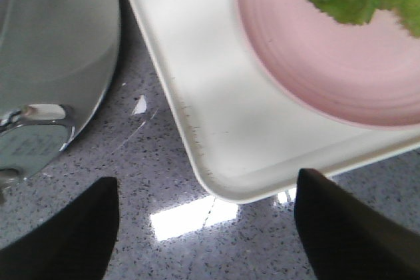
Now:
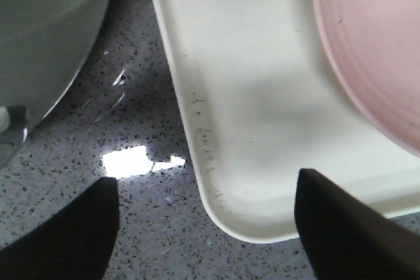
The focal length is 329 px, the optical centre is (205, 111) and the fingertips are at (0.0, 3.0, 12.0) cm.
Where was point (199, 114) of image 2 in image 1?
[188, 116]
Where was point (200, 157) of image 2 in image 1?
[192, 145]
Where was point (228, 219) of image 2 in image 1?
[218, 189]
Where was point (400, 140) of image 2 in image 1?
[332, 116]
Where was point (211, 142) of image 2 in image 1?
[199, 135]
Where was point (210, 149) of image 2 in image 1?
[199, 140]
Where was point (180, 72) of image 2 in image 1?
[170, 89]
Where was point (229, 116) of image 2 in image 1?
[209, 116]
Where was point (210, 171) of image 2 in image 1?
[201, 155]
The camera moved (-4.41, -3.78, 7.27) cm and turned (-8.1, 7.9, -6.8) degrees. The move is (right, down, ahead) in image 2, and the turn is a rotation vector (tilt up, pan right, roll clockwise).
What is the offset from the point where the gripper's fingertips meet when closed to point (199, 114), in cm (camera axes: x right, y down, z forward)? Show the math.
In image 1: (188, 116)
Lens distortion: small
With the camera's turn undone = (188, 116) rotated by (8.1, -7.9, 6.8) degrees = (144, 64)
Parallax in x = 144 − 199 = -55 px
Pixels from centre = 144 − 205 = -61 px
Depth = (focal length × move right − pixels from centre × move ahead) / parallax = (329 × (-4.41) − (-61) × 7.27) / (-55) = (-1450.89 − (-443.47)) / (-55) = -1007.42 / (-55) = 18.3 cm
Right of the camera = (x − centre x) × depth / focal length = (199 − 205) × 18.3 / 329 = -0.3 cm
Down from the camera = (y − centre y) × depth / focal length = (114 − 111) × 18.3 / 329 = 0.2 cm
Offset = (right, down, depth) − fingertips = (-0.3, 0.2, 18.3) − (0.0, 3.0, 12.0) = (-0.3, -2.8, 6.3) cm
Between the fingers? no
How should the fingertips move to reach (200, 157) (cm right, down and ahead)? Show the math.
In image 1: (192, 145)
Lens distortion: small
With the camera's turn undone = (192, 145) rotated by (8.1, -7.9, 6.8) degrees = (145, 94)
Parallax in y = 94 − 157 = -63 px
Pixels from centre = 94 − 111 = -17 px
Depth = (focal length × move down − pixels from centre × move ahead) / parallax = (329 × (-3.78) − (-17) × 7.27) / (-63) = (-1243.62 − (-123.59)) / (-63) = -1120.03 / (-63) = 17.8 cm
Right of the camera = (x − centre x) × depth / focal length = (200 − 205) × 17.8 / 329 = -0.3 cm
Down from the camera = (y − centre y) × depth / focal length = (157 − 111) × 17.8 / 329 = 2.5 cm
Offset = (right, down, depth) − fingertips = (-0.3, 2.5, 17.8) − (0.0, 3.0, 12.0) = (-0.3, -0.5, 5.8) cm
Between the fingers? no
